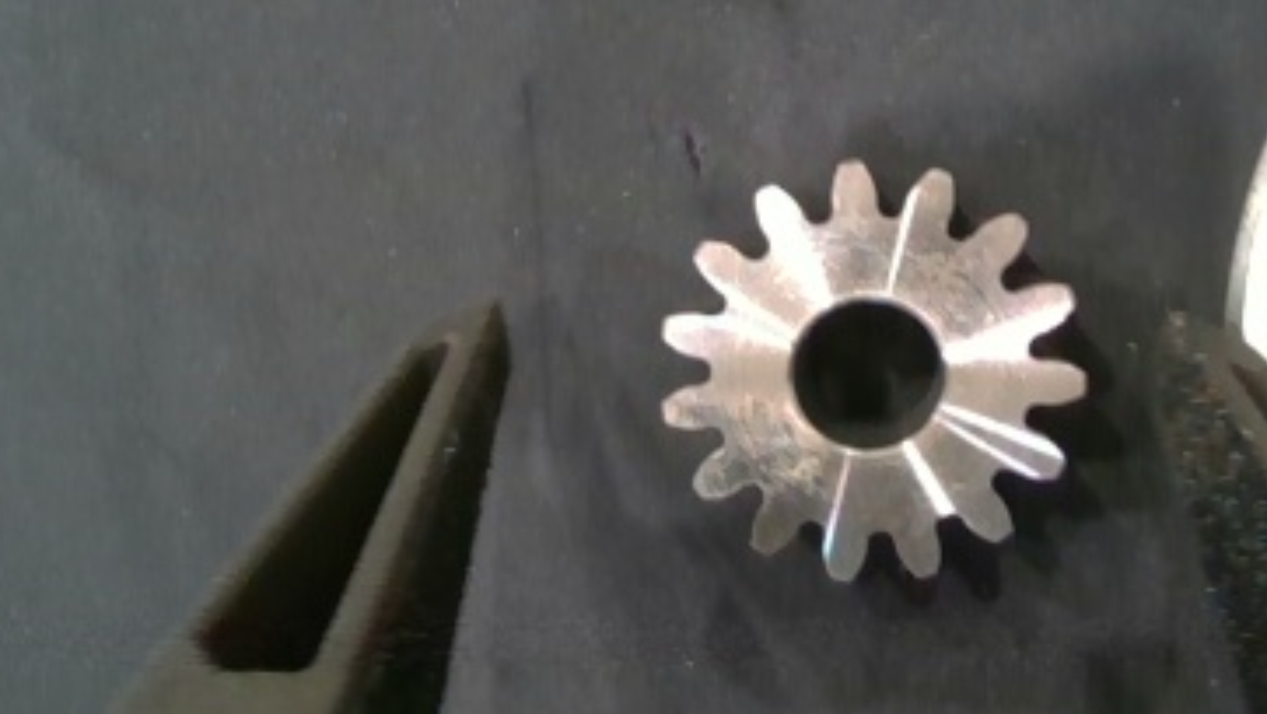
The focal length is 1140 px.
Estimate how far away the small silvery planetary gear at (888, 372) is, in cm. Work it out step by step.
Physical size: about 3.9 cm
Opposite edges: (710, 365), (1084, 380)
Apparent size = sqrt((1084 - 710)^2 + (380 - 365)^2) = 374 px
Depth = focal length * physical size / apparent size = 1140 * 3.9 / 374 = 11.9 cm
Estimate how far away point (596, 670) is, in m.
0.15
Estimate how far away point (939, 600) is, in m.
0.14
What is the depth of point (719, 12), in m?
0.13
